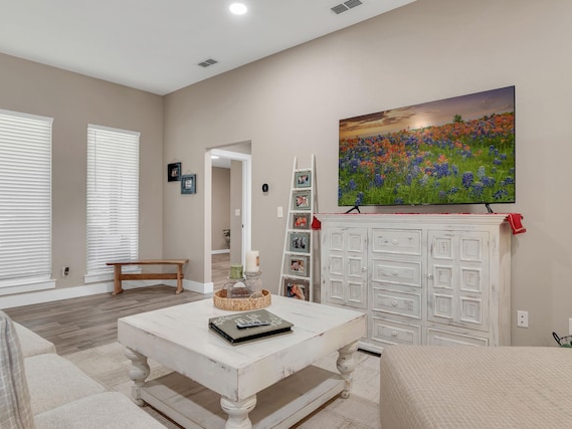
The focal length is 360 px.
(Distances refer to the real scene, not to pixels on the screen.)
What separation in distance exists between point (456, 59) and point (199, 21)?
2383 mm

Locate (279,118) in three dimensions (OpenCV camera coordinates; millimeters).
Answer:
(-67, -1108, 4085)

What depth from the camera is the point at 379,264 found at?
2815 mm

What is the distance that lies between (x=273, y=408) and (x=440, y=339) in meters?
1.37

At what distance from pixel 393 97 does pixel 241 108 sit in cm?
205

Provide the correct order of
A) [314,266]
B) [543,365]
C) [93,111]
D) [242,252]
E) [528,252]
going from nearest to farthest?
[543,365] < [528,252] < [314,266] < [93,111] < [242,252]

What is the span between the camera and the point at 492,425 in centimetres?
102

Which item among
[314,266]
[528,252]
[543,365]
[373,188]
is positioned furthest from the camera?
[314,266]

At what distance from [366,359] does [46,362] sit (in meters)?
2.10

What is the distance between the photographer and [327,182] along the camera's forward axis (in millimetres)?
3640

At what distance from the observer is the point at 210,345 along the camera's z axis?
161 cm

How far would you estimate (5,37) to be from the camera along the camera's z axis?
3.82m

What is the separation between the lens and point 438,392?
4.01 ft

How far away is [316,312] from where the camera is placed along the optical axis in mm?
2109

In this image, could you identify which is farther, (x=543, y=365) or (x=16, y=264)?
(x=16, y=264)

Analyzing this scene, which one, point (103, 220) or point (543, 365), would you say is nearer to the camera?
point (543, 365)

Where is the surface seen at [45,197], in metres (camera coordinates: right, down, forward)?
(-3.00, -0.21, 4.53)

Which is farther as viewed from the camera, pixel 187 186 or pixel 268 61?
pixel 187 186

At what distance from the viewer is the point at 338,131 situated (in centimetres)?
356

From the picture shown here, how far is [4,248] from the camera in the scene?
13.9 ft

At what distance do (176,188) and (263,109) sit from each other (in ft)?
6.68

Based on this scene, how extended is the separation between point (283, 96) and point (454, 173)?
7.02 feet

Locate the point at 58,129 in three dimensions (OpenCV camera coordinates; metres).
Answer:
(-2.89, -1.09, 4.62)
